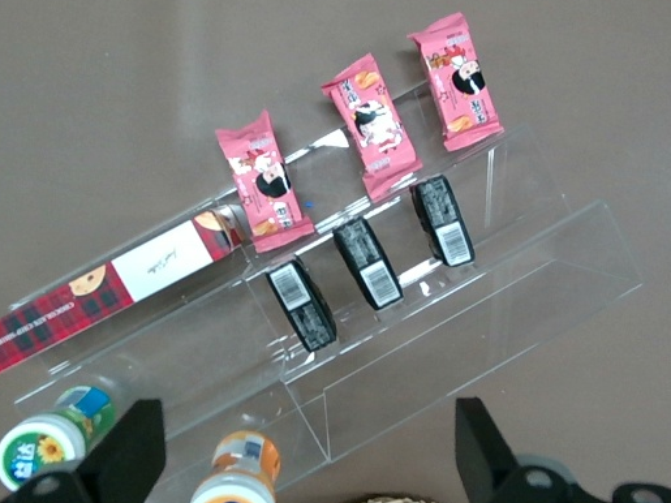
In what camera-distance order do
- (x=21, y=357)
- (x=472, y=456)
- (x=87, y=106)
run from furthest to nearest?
(x=87, y=106) → (x=21, y=357) → (x=472, y=456)

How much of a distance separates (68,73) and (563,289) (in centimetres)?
57.3

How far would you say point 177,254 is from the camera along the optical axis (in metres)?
0.417

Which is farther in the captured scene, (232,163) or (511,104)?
(511,104)

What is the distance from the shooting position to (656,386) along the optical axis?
0.558 meters

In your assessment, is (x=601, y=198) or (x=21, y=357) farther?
(x=601, y=198)

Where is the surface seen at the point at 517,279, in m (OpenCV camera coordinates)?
(0.199, 0.030, 0.543)

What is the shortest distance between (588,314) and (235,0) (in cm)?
50.6

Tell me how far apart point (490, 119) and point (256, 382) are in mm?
359

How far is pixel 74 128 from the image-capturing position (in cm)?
51.5

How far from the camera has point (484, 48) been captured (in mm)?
524

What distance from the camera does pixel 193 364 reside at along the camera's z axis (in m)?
0.537

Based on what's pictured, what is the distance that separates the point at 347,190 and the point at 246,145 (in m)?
0.122

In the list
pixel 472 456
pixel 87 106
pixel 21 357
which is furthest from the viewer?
pixel 87 106

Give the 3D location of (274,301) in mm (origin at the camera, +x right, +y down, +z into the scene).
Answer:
(-64, 53, 534)

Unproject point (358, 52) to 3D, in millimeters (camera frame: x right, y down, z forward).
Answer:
(25, -210, 520)

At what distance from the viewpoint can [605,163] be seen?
53.7 cm

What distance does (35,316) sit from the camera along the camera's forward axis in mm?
418

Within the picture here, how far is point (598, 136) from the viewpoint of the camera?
1.755 ft

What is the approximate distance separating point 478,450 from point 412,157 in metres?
0.378

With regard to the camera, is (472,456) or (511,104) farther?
(511,104)

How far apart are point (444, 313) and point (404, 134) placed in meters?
0.201

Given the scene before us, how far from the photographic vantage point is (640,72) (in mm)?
531
